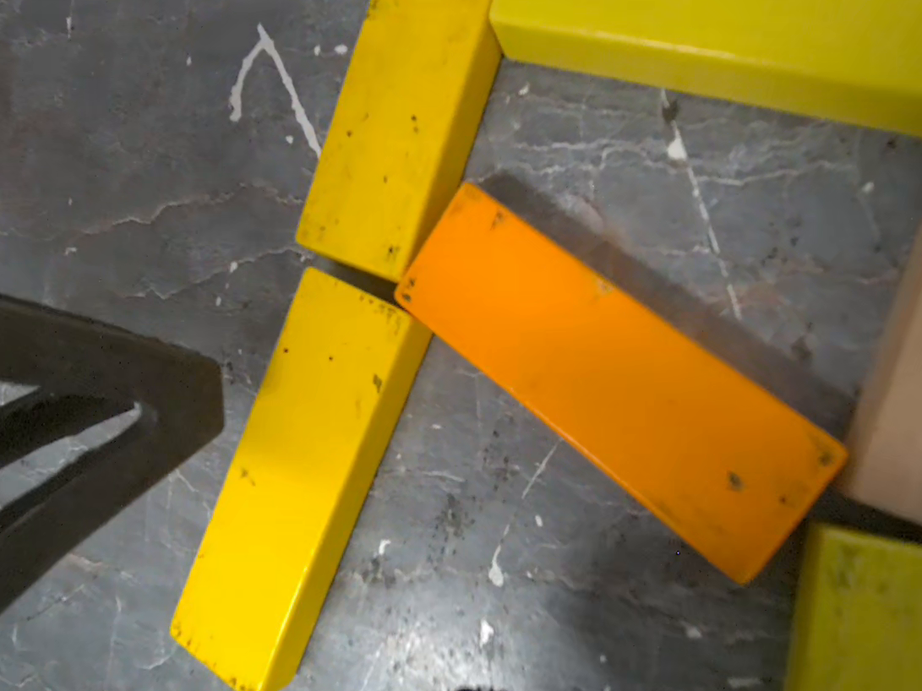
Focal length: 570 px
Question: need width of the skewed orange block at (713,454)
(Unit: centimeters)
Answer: Around 2.8 cm across.

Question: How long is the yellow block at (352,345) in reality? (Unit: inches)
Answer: Estimated 3.5 in.

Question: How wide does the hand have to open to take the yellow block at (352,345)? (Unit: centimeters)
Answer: The yellow block at (352,345): about 3.2 cm.

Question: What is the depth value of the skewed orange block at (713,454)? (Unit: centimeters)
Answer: Roughly 10.2 cm.

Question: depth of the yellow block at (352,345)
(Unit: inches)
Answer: Depth: 4.9 in.

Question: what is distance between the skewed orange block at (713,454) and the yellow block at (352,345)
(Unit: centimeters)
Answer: Just about 7.7 cm.

